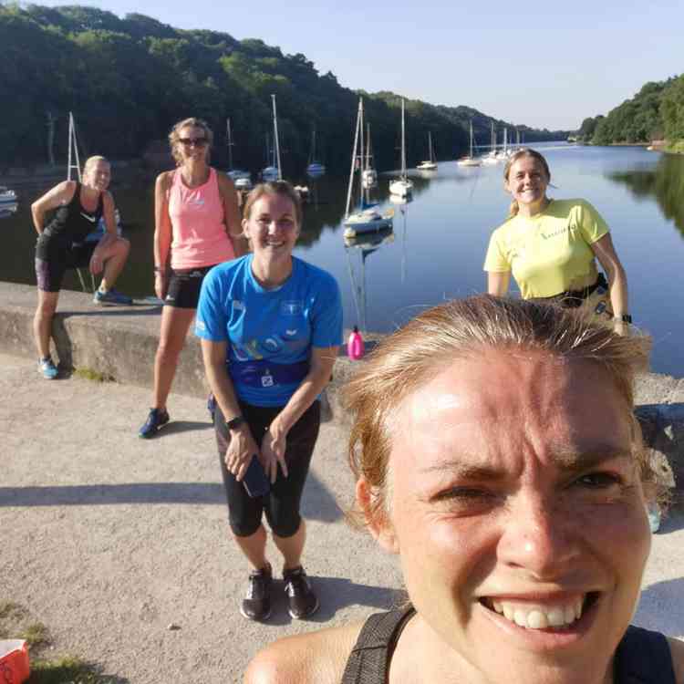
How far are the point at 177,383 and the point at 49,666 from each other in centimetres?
277

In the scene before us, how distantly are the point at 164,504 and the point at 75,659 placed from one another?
116 cm

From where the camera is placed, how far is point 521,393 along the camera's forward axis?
933 millimetres

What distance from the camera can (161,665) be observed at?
2428mm

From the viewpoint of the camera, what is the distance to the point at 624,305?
330 centimetres

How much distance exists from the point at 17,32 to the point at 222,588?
262ft

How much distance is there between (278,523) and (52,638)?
3.15ft

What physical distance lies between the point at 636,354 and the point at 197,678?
6.70 feet

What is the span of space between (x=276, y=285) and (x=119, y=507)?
173 cm

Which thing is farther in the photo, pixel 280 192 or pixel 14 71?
pixel 14 71

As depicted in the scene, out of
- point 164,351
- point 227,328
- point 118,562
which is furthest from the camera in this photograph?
point 164,351

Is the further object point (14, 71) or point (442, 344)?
point (14, 71)

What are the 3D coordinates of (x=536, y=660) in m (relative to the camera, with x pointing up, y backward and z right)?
(-0.40, -0.83, 0.24)

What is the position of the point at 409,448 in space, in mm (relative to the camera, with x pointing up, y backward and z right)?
(-161, -999, 103)

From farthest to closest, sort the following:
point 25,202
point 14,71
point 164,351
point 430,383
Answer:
point 14,71
point 25,202
point 164,351
point 430,383

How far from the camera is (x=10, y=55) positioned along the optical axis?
211 ft

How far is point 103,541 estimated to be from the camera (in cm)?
320

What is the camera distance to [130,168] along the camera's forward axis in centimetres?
7356

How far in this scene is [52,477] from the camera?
3830mm

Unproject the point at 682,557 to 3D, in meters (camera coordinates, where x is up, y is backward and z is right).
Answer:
(-0.98, -2.99, 1.55)

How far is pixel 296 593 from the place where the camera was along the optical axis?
2773mm

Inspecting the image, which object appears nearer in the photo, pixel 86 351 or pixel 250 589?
pixel 250 589

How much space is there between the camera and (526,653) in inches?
32.8
